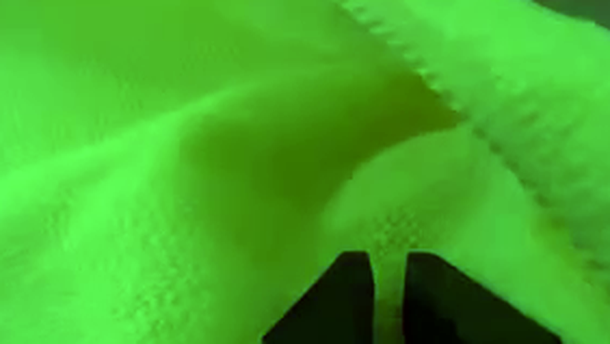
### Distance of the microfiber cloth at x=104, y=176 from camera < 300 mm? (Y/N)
Y.

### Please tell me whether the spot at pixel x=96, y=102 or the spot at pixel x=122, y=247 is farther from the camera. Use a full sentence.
Of the spot at pixel x=96, y=102 and the spot at pixel x=122, y=247, the more distant from the viewpoint is the spot at pixel x=96, y=102.

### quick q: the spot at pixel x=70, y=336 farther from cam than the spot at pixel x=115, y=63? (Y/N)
N.

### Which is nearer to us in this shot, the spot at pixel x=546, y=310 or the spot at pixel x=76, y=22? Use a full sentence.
Between the spot at pixel x=546, y=310 and the spot at pixel x=76, y=22, the lens is nearest to the spot at pixel x=546, y=310.

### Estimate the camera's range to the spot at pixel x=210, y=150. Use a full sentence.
The estimated depth of the spot at pixel x=210, y=150 from the camera is 132 mm.

